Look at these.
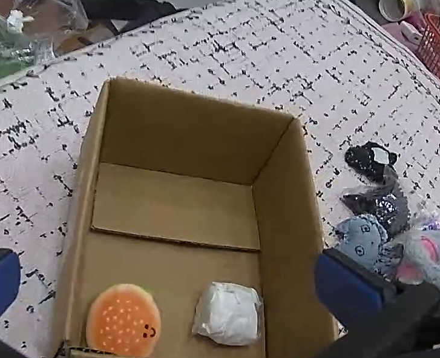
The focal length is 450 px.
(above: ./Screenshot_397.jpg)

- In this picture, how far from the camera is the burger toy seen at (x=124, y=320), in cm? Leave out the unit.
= 26.5
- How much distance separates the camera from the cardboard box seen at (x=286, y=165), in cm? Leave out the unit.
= 34.5
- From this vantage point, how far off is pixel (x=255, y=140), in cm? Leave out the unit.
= 35.9
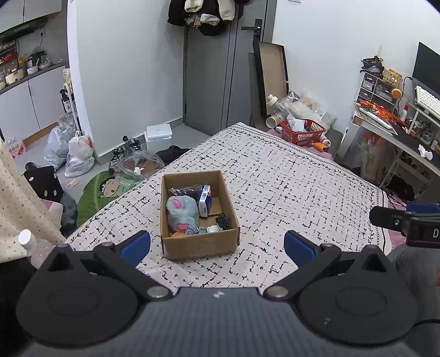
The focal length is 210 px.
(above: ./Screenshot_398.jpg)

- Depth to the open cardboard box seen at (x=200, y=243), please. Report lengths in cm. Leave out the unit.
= 38.3
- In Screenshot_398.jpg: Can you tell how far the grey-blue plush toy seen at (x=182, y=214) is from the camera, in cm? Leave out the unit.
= 43.8
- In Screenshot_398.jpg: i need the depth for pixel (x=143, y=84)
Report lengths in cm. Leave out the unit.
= 133.5
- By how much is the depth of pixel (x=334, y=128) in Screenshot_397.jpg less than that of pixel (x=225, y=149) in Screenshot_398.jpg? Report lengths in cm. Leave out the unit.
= 24.8
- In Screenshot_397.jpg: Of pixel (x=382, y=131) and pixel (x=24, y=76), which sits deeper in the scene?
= pixel (x=382, y=131)
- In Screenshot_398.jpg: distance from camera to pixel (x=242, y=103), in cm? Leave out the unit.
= 140.8
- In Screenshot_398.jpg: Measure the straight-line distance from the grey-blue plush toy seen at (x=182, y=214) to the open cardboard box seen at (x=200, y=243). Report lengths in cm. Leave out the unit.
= 8.7
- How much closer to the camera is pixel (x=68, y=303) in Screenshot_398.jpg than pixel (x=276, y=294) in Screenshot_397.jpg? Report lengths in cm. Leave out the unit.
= 27.9
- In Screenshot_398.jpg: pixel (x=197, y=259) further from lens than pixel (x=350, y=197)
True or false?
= false
